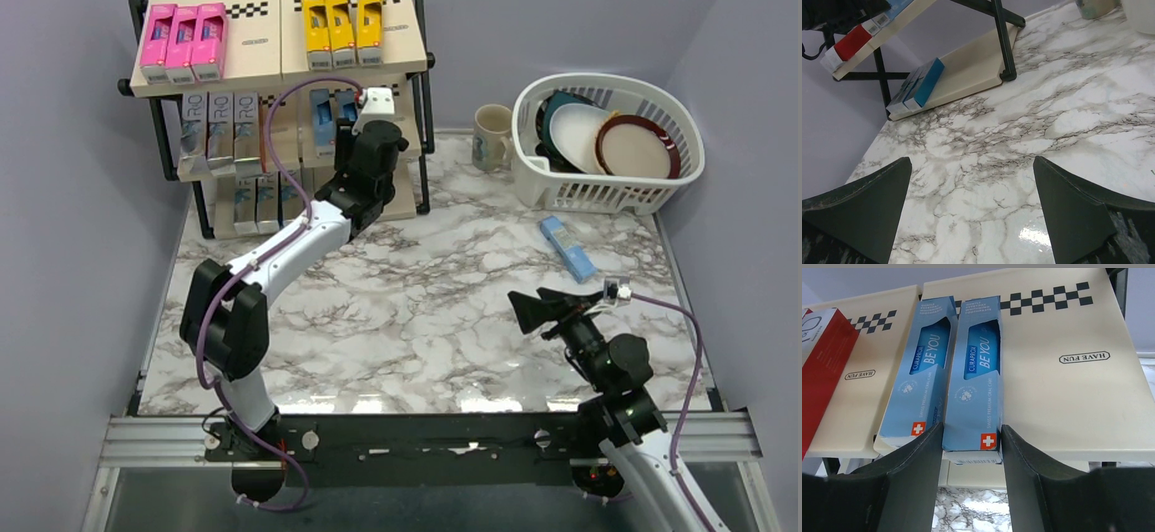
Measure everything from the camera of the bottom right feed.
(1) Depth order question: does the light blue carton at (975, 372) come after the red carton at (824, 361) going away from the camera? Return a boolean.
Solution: False
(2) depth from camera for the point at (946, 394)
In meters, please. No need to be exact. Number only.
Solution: 0.19
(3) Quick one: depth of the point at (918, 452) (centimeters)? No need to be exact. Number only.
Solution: 10
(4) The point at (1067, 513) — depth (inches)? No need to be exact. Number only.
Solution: 2
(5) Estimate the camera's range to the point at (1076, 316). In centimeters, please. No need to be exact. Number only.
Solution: 22
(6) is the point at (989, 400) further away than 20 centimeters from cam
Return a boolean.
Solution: False
